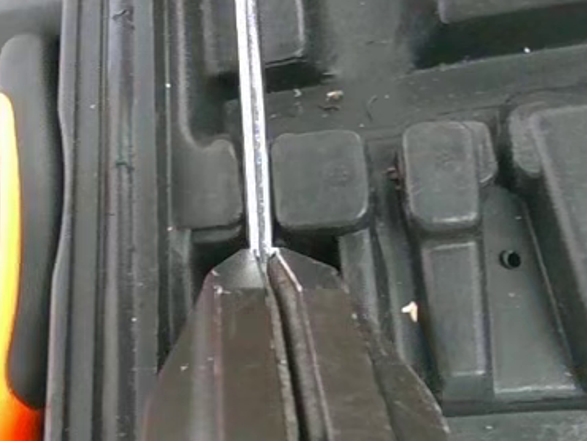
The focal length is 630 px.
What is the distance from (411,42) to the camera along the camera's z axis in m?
0.14

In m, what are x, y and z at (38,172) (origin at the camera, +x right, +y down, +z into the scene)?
(-0.049, -0.009, 0.117)

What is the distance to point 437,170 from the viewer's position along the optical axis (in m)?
0.11

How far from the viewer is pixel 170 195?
0.12 meters

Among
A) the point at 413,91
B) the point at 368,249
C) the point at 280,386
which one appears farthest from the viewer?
the point at 413,91

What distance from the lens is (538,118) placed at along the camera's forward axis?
4.55 inches

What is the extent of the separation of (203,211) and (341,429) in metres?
0.05

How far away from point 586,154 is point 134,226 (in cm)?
7.8

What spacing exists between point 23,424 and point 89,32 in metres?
0.08

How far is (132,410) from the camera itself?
9.9 centimetres

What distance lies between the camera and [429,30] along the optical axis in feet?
0.43

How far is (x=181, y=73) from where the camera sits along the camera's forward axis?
126 millimetres

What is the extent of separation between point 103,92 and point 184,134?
18 mm

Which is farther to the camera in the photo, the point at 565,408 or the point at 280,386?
the point at 565,408

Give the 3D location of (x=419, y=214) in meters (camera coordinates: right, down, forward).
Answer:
(0.021, -0.001, 0.110)

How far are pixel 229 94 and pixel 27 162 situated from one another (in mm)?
44

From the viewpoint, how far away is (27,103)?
4.85 inches

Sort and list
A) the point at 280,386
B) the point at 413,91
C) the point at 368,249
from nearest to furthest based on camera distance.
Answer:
the point at 280,386 < the point at 368,249 < the point at 413,91

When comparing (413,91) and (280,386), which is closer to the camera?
(280,386)

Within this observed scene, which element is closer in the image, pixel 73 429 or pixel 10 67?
pixel 73 429

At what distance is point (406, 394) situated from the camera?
0.322ft

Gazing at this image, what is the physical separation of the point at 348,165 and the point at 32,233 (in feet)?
0.20

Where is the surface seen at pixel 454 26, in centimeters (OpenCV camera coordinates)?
(3.1, -3.8, 12.9)
